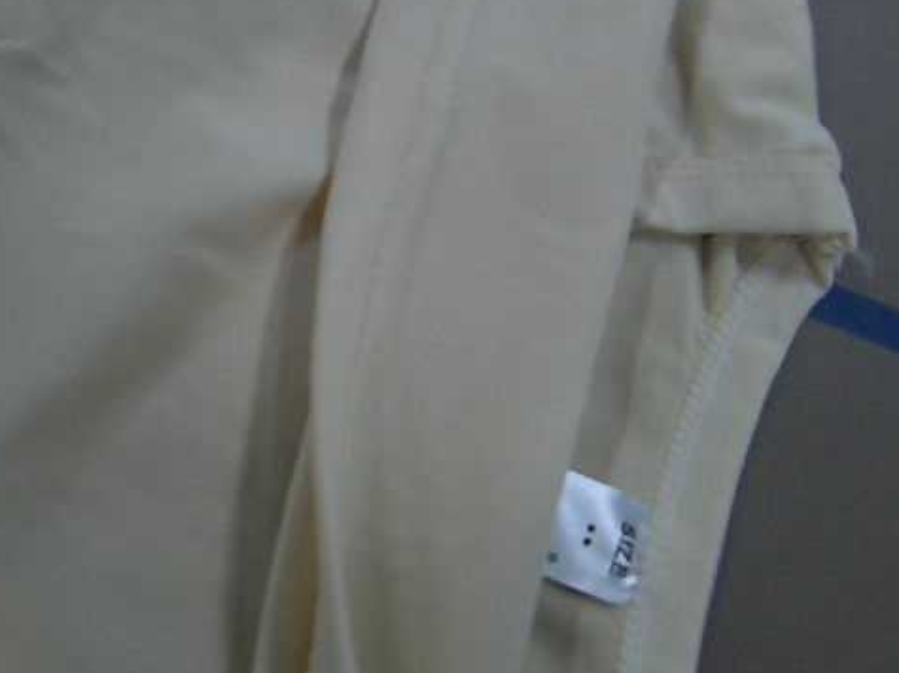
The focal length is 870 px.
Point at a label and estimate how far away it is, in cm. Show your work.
Pixel: (600, 522)
Edges: (586, 594), (610, 487)
Size in the image = √((610 − 586)² + (594 − 487)²) = 110 px
True size ≈ 2.1 cm
Depth = focal length × true size / size in the image = 870 × 2.1 / 110 = 16.6 cm
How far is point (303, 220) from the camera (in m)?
0.17
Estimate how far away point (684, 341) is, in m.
0.18
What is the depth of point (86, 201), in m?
0.16
